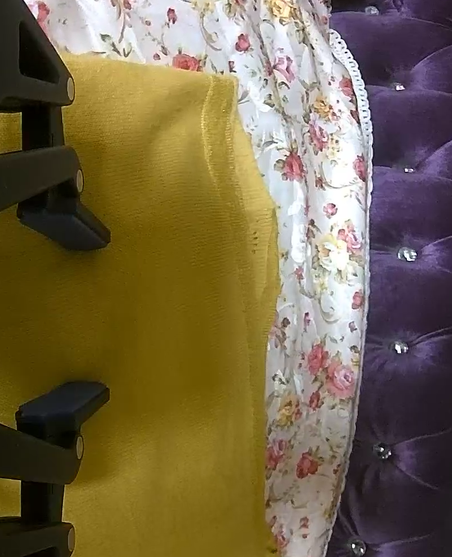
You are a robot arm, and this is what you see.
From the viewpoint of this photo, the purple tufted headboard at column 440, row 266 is 379 millimetres away.
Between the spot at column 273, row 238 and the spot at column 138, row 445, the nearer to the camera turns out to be the spot at column 138, row 445.
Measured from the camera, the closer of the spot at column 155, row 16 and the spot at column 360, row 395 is the spot at column 155, row 16.
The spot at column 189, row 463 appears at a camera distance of 198 millimetres.
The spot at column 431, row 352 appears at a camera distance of 360 millimetres.
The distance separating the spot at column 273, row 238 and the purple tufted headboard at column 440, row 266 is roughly 219 millimetres.
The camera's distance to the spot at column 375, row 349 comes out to 384 millimetres.
